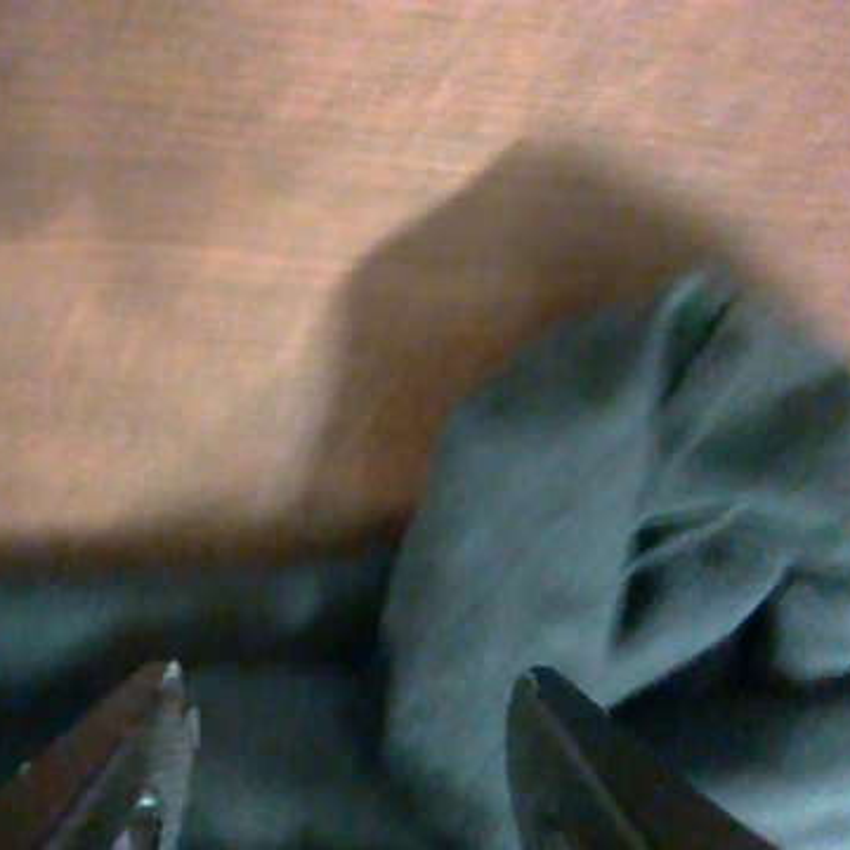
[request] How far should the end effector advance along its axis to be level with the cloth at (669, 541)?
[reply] 5.2 centimetres
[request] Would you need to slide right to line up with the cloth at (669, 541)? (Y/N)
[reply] Y
